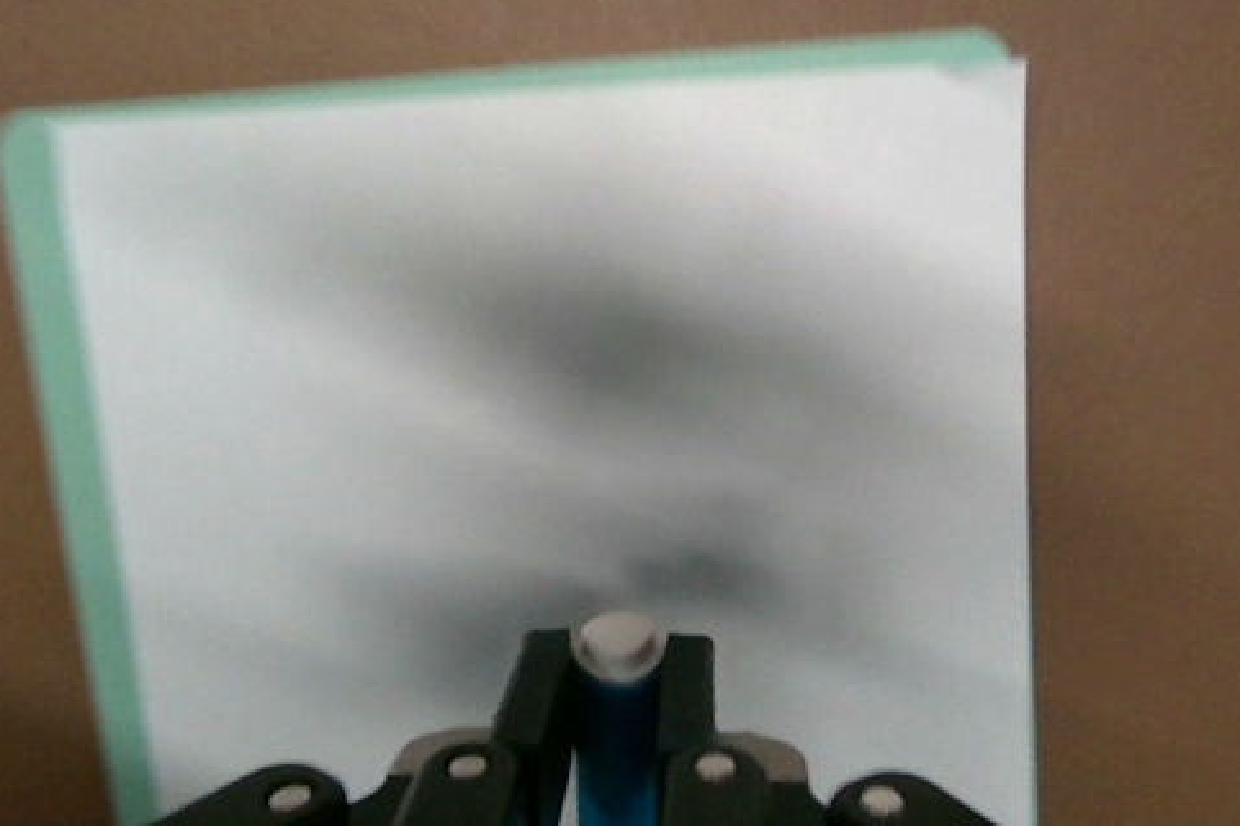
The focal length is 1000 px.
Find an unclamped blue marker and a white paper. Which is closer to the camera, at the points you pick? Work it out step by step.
Unclamped blue marker: pixel (616, 647), depth ≈ 15.1 cm
White paper: pixel (461, 371), depth ≈ 22.3 cm
Depths: 15.1 < 22.3
Closer: unclamped blue marker
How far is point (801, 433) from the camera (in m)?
0.225
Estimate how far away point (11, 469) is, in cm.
22.7
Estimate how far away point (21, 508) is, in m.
0.228
